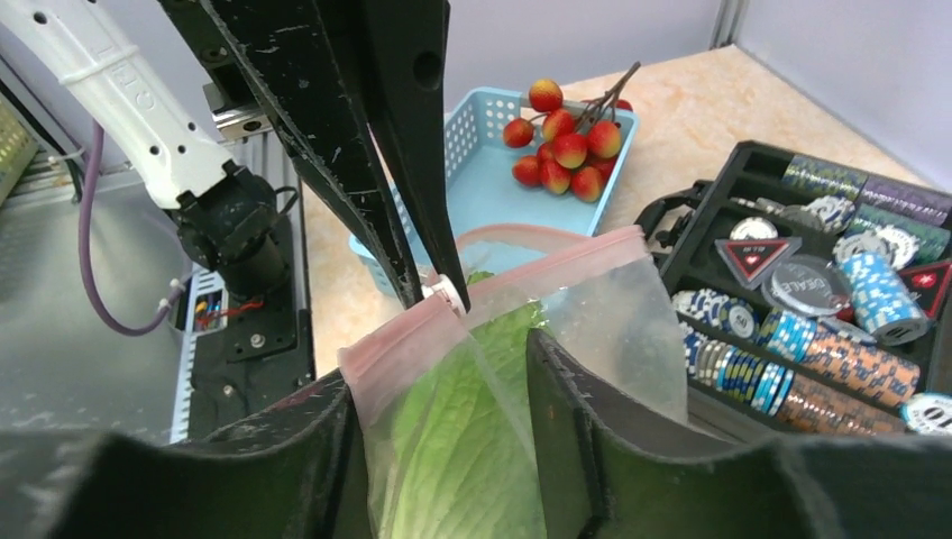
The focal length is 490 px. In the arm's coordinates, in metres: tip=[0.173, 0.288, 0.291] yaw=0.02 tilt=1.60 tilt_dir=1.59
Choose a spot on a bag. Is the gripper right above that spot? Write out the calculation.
Bag: at (435, 370)
Going straight down, the gripper lands at: (463, 339)
Gap right in the picture ≈ -0.007 m
Gap up in the picture ≈ -0.014 m
Picture right, in the arm's axes = (cos(yaw), sin(yaw)) = (cos(0.02), sin(0.02)) = (1.000, 0.020)
Picture up, in the arm's axes = (-sin(yaw), cos(yaw)) = (-0.020, 1.000)
Move = gap right · picture right + gap up · picture up = -0.007 · (1.000, 0.020) + (-0.014) · (-0.020, 1.000) = (-0.007, -0.014) m
Goal = tip + move = (0.173, 0.288) + (-0.007, -0.014) = (0.166, 0.274) m
Distance to move = √((-0.007)² + (-0.014)²) = 0.016 m
Lined up (within 0.02 m)? 0.016 < 0.02, so yes
